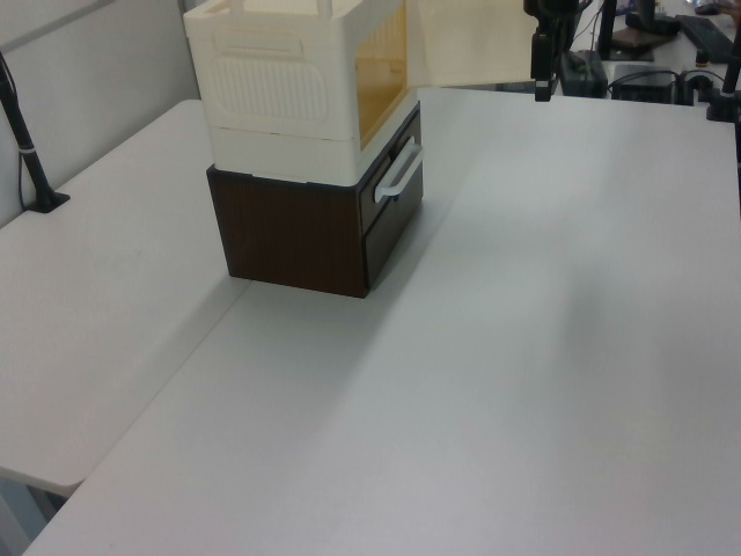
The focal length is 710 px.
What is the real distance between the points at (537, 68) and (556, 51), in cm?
3.5
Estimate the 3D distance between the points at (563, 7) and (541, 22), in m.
0.034
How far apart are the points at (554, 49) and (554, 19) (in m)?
0.040
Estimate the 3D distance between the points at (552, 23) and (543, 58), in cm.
5.0
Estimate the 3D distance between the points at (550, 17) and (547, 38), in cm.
3.5
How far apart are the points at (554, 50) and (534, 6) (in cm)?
6.7
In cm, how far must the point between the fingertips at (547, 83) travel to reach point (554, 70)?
4.3
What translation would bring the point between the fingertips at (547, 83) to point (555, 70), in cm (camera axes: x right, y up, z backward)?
1.9, 2.9, -2.6
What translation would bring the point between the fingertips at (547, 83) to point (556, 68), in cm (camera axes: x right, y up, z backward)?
2.0, 3.0, -2.4
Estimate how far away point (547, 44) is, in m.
0.951
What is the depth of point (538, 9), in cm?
95.7
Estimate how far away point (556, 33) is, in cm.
98.5
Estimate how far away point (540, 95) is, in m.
1.017
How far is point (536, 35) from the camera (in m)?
0.952
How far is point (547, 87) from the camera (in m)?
1.012
